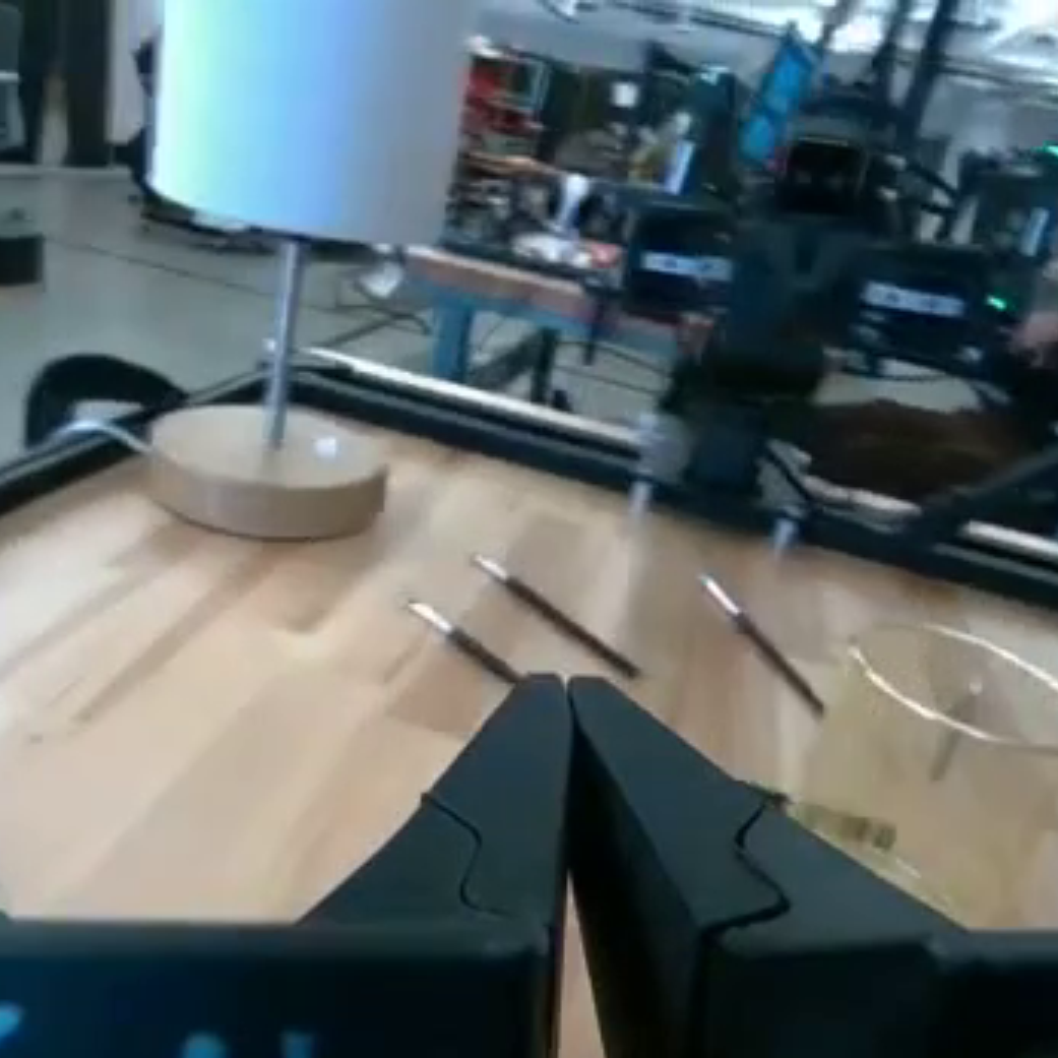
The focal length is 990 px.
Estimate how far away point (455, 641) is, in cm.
49.0
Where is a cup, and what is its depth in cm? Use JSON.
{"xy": [952, 736], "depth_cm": 29.2}
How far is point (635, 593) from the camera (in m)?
0.59
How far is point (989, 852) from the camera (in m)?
0.32
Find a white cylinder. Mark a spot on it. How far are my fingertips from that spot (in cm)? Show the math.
Where the fingertips would meet: pixel (579, 730), depth ~ 11.0 cm
White cylinder: pixel (309, 92), depth ~ 46.1 cm
Ahead = object depth - fingertip depth = 46.1 - 11.0 = 35.1 cm
Right of the fingertips ~ -9.4 cm
Down from the fingertips ~ -23.7 cm
Straight-line distance = sqrt(ahead**2 + right**2 + down**2) = sqrt(35.1**2 + (-9.4)**2 + (-23.7)**2) = 43.4 cm
